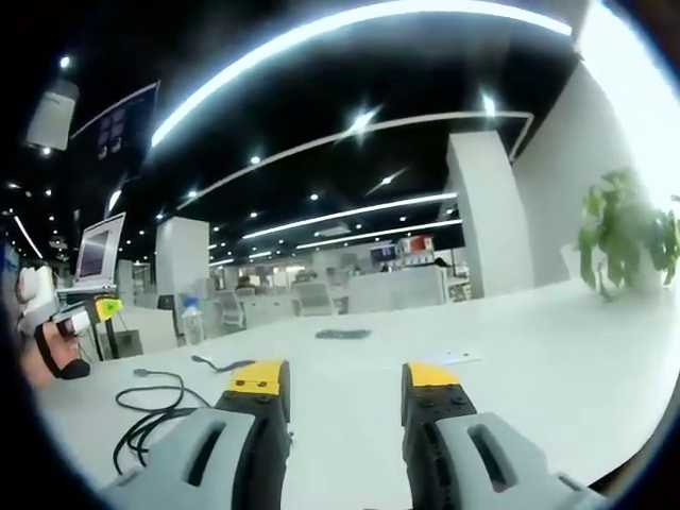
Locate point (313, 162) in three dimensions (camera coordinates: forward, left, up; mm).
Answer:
(3395, 626, 1517)

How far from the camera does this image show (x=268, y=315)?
8.553 ft

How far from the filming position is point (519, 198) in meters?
2.10

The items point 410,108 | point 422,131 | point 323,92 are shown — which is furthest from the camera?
point 422,131

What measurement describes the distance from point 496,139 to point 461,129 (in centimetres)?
58.1

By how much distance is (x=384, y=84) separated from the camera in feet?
6.29

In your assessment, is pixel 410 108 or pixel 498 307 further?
pixel 410 108

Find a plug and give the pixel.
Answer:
(139, 373)

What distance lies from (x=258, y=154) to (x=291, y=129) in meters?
0.71

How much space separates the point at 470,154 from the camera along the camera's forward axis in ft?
7.71

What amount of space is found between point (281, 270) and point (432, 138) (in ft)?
13.52

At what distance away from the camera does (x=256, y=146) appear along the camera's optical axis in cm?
268.6

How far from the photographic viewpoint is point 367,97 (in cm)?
211.7

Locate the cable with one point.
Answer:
[149, 409]

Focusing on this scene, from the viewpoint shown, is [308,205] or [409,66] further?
[308,205]

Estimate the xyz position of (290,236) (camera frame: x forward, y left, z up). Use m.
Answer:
(5.175, 1.465, 0.453)

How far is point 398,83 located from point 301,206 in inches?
138.05

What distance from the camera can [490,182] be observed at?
7.353 feet

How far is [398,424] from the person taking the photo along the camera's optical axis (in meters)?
0.18
